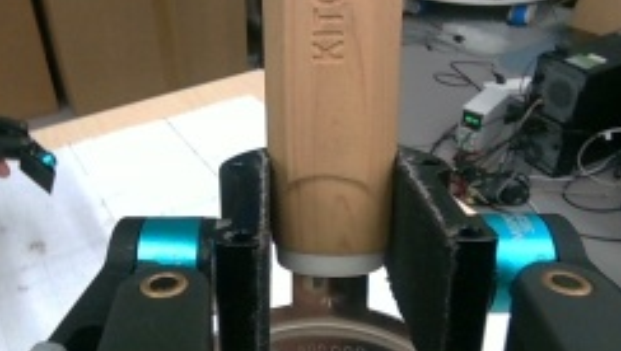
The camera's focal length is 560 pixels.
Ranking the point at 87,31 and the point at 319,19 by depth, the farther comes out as the point at 87,31.
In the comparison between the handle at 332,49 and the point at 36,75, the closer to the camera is the handle at 332,49.
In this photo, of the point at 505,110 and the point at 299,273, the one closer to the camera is the point at 299,273.
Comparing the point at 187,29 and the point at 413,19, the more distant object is the point at 413,19.
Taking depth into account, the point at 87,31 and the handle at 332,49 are 7.0 feet apart.
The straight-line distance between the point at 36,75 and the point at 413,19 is 6.2 feet.
